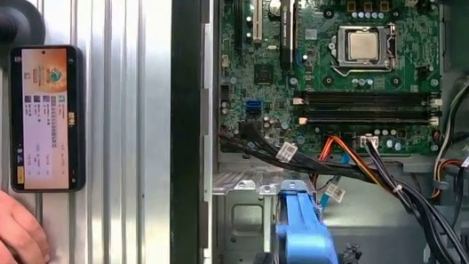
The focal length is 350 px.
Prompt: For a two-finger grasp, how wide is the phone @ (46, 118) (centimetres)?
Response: 8.3 centimetres

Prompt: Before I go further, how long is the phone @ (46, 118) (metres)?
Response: 0.165 metres

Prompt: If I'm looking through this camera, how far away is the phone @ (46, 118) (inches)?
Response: 15.4 inches

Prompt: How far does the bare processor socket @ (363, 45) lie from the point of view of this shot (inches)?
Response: 15.2 inches

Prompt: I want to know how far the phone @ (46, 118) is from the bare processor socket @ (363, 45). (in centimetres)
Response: 36.4 centimetres

